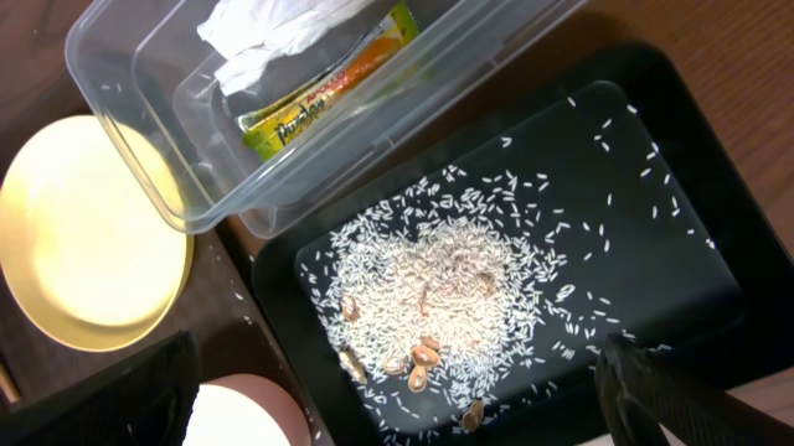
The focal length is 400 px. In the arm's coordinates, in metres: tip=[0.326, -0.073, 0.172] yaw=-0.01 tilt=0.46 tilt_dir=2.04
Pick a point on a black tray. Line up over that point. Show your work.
Black tray: pixel (721, 323)
Spot straight below the gripper: (454, 269)
Gap right in the image ≈ 0.156 m
Gap up in the image ≈ -0.026 m
Image right, in the arm's axes = (cos(yaw), sin(yaw)) = (cos(-0.01), sin(-0.01)) = (1.000, -0.010)
Image up, in the arm's axes = (-sin(yaw), cos(yaw)) = (0.010, 1.000)
Move = gap right × image right + gap up × image up = 0.156 × (1.000, -0.010) + (-0.026) × (0.010, 1.000) = (0.156, -0.028) m
Target = tip + move = (0.326, -0.073) + (0.156, -0.028) = (0.482, -0.101) m
Length of the move = √(0.156² + (-0.028)²) = 0.158 m
Lined up already (within 0.02 m)? 0.158 ≥ 0.02, so no
